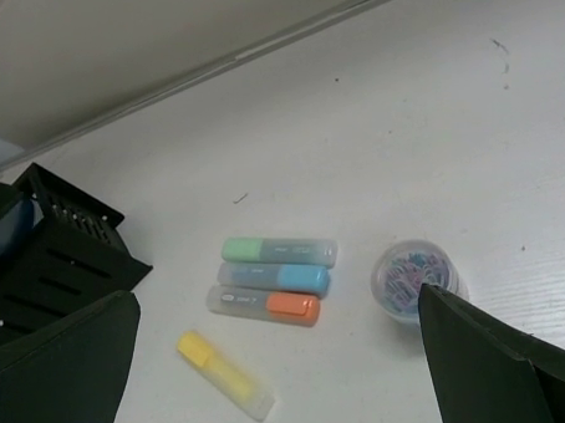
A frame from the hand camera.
> Depth check: is the green bar at (279, 251) in front of the spot at (25, 157) from the camera's point of view?
A: No
B: Yes
B
> Looking at this photo, is the spot at (10, 288) or the spot at (312, 98) farther from where the picture was taken?
A: the spot at (10, 288)
B: the spot at (312, 98)
B
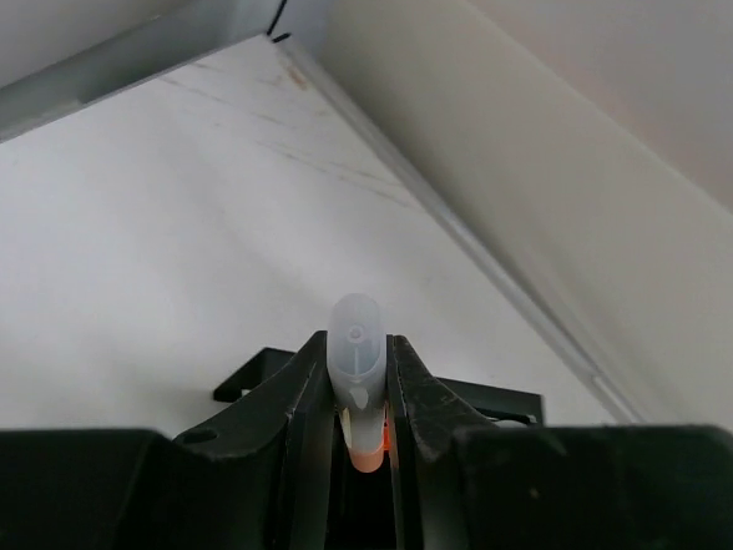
> Depth check: is the spot at (520, 116) in front of the spot at (470, 260) from the camera's point of view?
A: No
B: Yes
B
> Looking at this photo, is the spot at (416, 139) or the spot at (52, 344) farther from where the picture was taken?
A: the spot at (416, 139)
B: the spot at (52, 344)
A
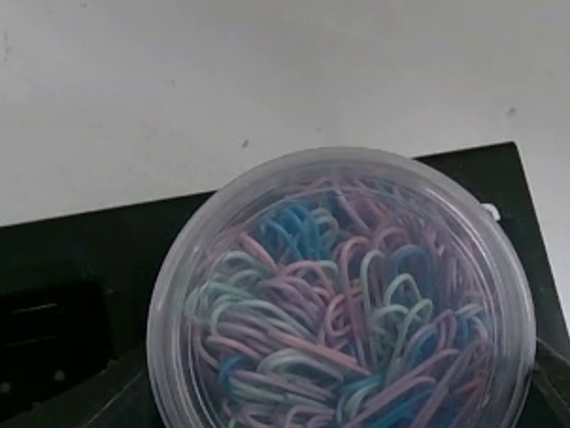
> Depth check: is the spot at (206, 302) in front of the spot at (253, 123) from the camera's point of view?
A: No
B: Yes
B
> Looking at this photo, is the spot at (236, 419) or the spot at (370, 106) farther from where the picture was taken?
A: the spot at (236, 419)
B: the spot at (370, 106)
B
